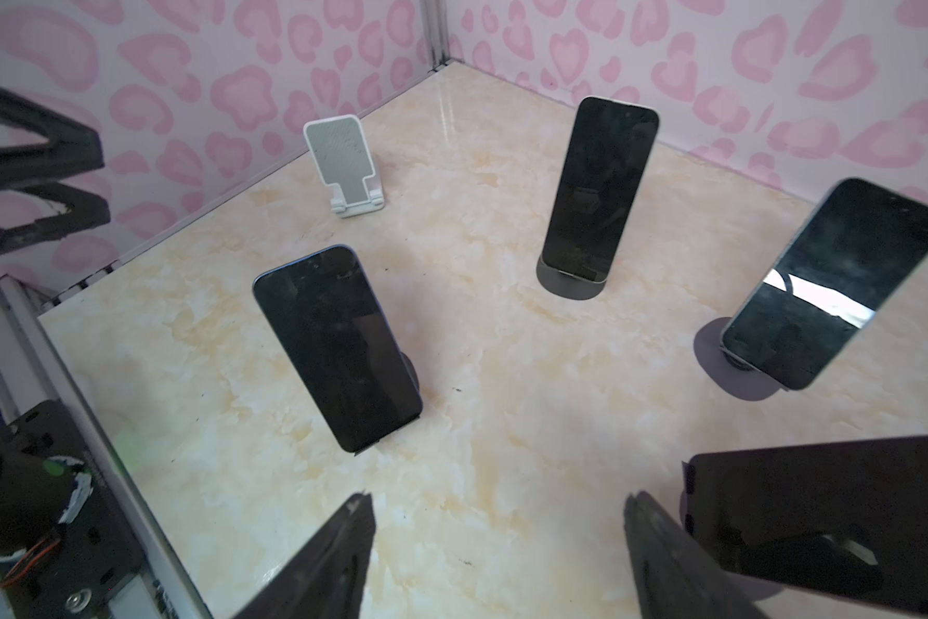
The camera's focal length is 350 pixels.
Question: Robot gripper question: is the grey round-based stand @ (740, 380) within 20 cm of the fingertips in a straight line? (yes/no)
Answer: no

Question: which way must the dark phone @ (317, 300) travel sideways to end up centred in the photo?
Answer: right

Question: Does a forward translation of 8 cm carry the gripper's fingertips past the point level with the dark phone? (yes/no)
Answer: no

